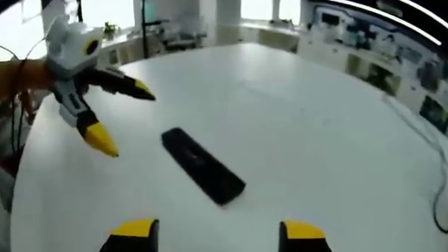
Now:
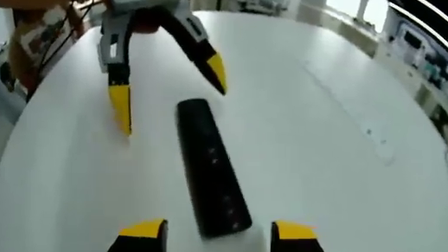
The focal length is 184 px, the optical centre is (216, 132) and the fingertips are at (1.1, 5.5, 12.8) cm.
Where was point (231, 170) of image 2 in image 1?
[219, 163]
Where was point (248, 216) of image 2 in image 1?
[241, 185]
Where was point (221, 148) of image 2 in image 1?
[205, 153]
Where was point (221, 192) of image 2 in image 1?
[218, 179]
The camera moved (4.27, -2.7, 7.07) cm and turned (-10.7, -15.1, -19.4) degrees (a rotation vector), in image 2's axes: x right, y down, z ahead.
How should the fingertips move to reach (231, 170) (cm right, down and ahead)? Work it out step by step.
Match in image 1: (219, 163)
Lens distortion: small
Without the rotation = (219, 163) rotated by (10.7, 15.1, 19.4) degrees = (263, 137)
Shift in y = 137 - 170 = -33 px
Pixels from centre = 137 - 132 = 5 px
Depth = (focal length * move down - pixels from centre * move ahead) / shift = (184 * (-2.7) - 5 * 7.07) / (-33) = (-496.8 - 35.35) / (-33) = -532.15 / (-33) = 16.1 cm
Right of the camera = (x - centre x) * depth / focal length = (231 - 216) * 16.1 / 184 = 1.3 cm
Down from the camera = (y - centre y) * depth / focal length = (170 - 132) * 16.1 / 184 = 3.3 cm
Offset = (right, down, depth) - fingertips = (1.3, 3.3, 16.1) - (1.1, 5.5, 12.8) = (0.2, -2.2, 3.3) cm
Between the fingers? no
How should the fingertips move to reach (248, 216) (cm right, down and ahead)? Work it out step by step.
Match in image 1: (241, 185)
Lens distortion: too large to triangulate
Depth ~ 13.6 cm
Right of the camera ~ 2.6 cm
Down from the camera ~ 6.8 cm
Offset = (right, down, depth) - fingertips = (2.6, 6.8, 13.6) - (1.1, 5.5, 12.8) = (1.5, 1.3, 0.8) cm
Between the fingers? maybe
